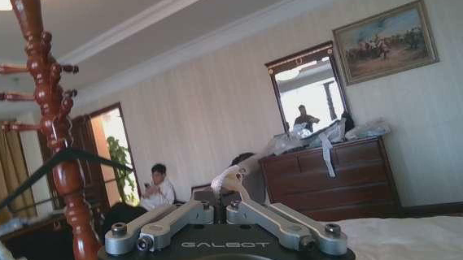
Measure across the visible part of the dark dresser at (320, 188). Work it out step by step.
True size: about 112.9 cm
Edges: (269, 197), (391, 176)
Apparent size = sqrt((391 - 269)^2 + (197 - 176)^2) = 124 px
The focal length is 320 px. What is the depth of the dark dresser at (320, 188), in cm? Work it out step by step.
Depth = focal length * true size / apparent size = 320 * 112.9 / 124 = 291.4 cm
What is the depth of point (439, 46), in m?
2.905
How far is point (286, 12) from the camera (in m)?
3.570
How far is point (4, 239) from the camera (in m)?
2.755
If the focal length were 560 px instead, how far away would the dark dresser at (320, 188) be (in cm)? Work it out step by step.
Depth = focal length * true size / apparent size = 560 * 112.9 / 124 = 509.9 cm
